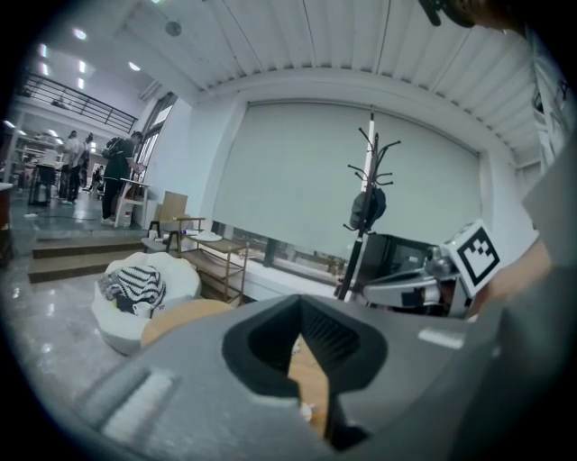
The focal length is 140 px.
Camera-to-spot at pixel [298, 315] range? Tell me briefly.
Estimated at 9.6 cm.
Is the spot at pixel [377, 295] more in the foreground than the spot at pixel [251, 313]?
nope
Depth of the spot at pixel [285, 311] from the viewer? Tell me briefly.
About 8.7 cm.
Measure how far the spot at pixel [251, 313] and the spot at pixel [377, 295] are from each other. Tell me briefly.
roughly 18.3 cm
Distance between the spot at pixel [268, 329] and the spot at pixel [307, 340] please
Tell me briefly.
Estimated: 3.7 cm.
